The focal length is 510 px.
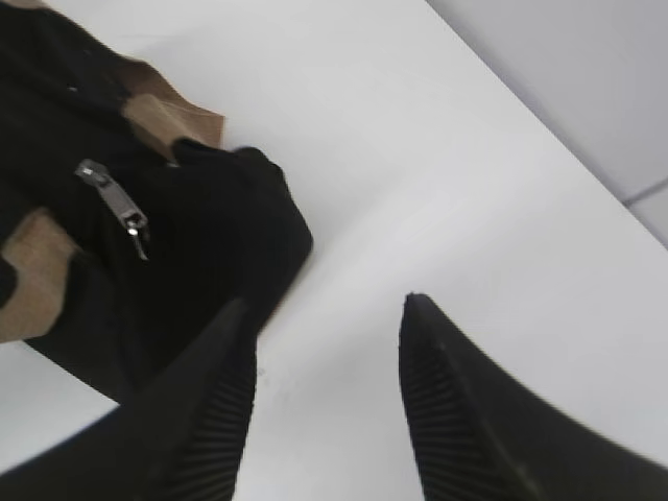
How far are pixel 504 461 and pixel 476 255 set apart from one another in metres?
0.33

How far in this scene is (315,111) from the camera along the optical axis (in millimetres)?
414

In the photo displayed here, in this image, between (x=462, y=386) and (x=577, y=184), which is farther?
(x=577, y=184)

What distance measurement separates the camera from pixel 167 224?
0.34 metres

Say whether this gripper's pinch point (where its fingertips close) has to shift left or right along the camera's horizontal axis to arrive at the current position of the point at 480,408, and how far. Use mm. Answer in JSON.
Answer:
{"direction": "right", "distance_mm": 22}

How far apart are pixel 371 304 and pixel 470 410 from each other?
0.956 ft

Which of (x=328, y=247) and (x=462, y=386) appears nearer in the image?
(x=462, y=386)

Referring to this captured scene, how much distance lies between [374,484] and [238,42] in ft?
1.17

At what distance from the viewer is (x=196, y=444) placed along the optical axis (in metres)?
0.07

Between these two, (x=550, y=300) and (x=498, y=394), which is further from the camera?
(x=550, y=300)

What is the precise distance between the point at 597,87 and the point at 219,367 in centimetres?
35.9

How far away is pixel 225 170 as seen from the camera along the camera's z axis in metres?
0.35

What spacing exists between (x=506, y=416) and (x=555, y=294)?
32.5 cm

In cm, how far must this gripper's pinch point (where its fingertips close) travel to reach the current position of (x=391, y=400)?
24.4

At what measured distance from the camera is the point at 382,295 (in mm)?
367

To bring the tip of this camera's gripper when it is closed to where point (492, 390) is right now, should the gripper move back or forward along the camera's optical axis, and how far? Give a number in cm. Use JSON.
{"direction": "back", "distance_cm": 4.1}

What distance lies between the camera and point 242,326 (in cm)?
10.1

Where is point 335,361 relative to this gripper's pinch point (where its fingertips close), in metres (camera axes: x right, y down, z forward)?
(0.001, 0.064, 0.232)

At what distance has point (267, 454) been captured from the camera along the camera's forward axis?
334 millimetres

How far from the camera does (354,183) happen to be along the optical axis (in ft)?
1.29

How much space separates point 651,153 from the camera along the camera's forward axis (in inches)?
13.98

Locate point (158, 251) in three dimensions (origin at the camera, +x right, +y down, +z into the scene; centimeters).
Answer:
(-11.8, 1.3, 34.1)

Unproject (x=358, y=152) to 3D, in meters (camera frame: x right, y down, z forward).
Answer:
(0.017, -0.062, 0.403)

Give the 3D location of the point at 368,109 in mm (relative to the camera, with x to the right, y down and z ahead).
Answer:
(26, -99, 415)

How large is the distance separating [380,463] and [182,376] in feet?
0.94
